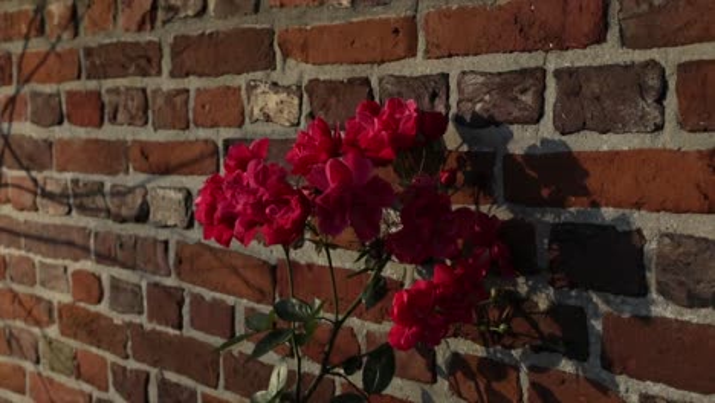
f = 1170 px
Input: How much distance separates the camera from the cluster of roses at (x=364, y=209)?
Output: In this image, the depth of the cluster of roses at (x=364, y=209) is roughly 1.21 metres.
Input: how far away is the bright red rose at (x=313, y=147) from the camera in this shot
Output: The range from the camera to the bright red rose at (x=313, y=147) is 1.26 metres.
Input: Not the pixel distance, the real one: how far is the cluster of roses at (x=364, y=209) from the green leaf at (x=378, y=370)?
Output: From the cluster of roses at (x=364, y=209) to the green leaf at (x=378, y=370) it is 0.24 metres.
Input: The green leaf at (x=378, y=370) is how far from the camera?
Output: The depth of the green leaf at (x=378, y=370) is 1.36 metres.
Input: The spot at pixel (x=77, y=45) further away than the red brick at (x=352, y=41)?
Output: Yes.
